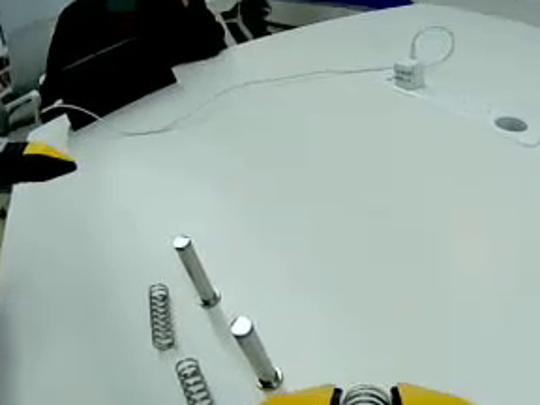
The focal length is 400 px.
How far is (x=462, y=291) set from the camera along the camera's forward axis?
0.237m

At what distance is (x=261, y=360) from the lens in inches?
7.84

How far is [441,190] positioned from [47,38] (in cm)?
401.8

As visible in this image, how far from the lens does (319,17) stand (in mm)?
3663

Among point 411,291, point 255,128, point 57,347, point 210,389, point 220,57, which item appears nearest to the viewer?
point 210,389

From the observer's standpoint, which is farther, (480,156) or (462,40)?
(462,40)

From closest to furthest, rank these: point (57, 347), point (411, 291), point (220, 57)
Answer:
point (411, 291) < point (57, 347) < point (220, 57)

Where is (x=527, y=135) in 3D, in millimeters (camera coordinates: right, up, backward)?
(284, 77, -369)

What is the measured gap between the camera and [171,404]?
22.0 centimetres

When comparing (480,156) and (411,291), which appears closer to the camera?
(411,291)

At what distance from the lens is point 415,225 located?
29.7cm

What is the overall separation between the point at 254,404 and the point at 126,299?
0.477ft

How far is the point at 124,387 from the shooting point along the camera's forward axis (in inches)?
9.25

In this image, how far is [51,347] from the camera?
0.274 meters

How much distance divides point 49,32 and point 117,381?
4.103 m

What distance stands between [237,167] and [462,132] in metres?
0.252

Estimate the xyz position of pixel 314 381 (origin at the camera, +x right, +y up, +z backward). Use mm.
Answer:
(21, -104, -213)

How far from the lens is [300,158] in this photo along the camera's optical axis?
415mm

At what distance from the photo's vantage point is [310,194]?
1.187 ft

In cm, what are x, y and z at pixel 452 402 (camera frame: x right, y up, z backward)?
(4.3, -5.1, -8.2)

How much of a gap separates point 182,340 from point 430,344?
0.536 ft

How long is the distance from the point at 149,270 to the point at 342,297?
0.165 meters

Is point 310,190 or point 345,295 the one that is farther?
point 310,190
